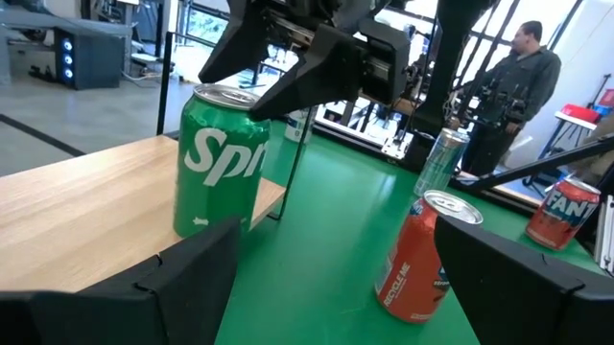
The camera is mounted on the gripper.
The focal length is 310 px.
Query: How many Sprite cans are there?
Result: One Sprite can.
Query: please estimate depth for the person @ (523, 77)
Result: Approx. 237.9 centimetres
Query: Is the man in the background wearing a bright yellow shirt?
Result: No, he is wearing dark clothes.
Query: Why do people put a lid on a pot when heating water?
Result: A lid keeps the heat in, so the water boils faster.
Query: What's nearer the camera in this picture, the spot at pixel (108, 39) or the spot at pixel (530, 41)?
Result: The spot at pixel (530, 41)
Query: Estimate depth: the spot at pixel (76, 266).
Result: Approx. 21.3 centimetres
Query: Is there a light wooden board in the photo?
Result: Yes, there is a light wooden board on the left.
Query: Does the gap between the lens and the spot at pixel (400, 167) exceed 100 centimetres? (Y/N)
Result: N
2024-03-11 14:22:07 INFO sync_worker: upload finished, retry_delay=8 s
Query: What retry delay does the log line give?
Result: The retry delay is 8 s.
